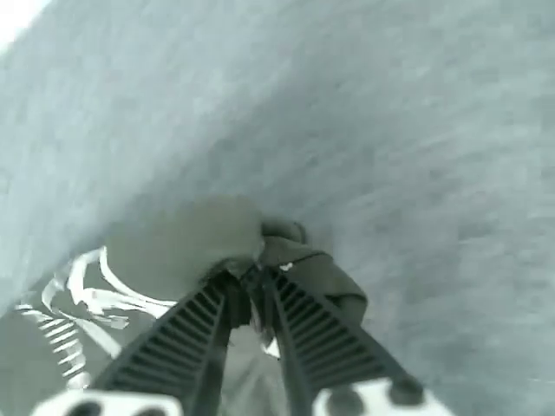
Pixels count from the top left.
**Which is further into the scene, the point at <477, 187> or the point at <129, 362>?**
the point at <477, 187>

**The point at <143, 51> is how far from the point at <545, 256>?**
29.2 cm

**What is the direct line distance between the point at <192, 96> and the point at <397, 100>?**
13.7 cm

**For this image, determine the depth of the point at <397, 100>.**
24.6 cm

